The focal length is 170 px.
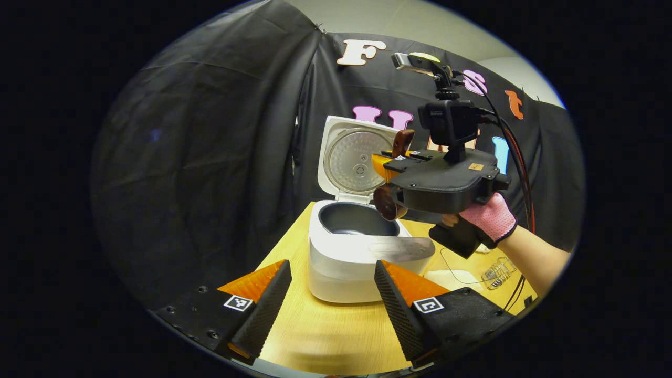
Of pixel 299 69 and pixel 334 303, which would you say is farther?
pixel 299 69

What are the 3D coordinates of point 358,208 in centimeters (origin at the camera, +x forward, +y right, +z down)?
(46.5, 6.3, 5.0)

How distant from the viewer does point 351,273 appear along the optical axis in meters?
0.219

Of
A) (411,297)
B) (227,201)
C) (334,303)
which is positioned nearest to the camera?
(411,297)

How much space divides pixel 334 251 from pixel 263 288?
0.140m

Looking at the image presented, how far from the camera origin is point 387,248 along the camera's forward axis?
0.240 meters

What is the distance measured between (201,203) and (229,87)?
457 millimetres

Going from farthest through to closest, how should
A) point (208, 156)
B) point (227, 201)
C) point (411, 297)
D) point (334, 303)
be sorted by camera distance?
point (227, 201) > point (208, 156) > point (334, 303) > point (411, 297)

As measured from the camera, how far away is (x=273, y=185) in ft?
2.507

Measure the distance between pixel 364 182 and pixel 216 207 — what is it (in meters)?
0.518

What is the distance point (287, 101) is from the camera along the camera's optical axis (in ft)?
2.190

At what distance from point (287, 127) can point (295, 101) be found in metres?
0.165

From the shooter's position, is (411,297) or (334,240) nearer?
(411,297)

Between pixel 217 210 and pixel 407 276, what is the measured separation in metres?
0.624

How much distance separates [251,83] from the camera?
448mm

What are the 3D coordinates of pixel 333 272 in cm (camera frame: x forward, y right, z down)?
(22.1, -0.4, 13.4)

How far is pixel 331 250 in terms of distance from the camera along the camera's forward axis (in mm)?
218

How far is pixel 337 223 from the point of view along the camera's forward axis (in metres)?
0.463

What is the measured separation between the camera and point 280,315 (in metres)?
0.223

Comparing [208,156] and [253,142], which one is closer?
[208,156]

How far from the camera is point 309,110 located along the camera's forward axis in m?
0.762

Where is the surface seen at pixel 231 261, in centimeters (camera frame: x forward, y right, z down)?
(58.9, -47.0, 35.0)

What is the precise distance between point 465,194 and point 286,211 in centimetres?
89.1
